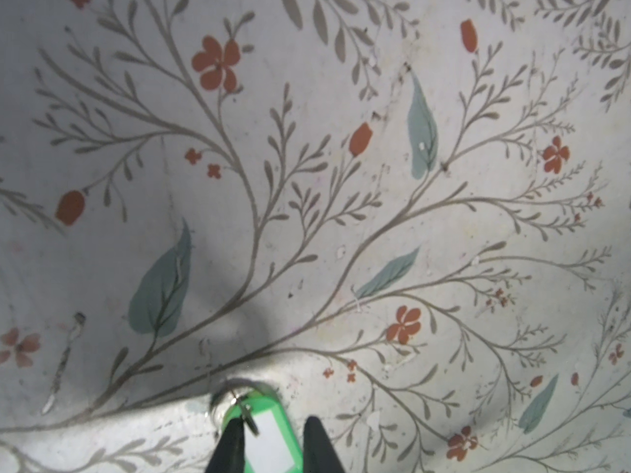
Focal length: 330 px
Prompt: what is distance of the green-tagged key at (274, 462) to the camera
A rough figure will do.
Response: Approximately 12 cm

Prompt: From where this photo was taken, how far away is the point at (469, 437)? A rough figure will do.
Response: Approximately 17 cm

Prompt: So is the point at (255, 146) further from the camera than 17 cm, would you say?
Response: No

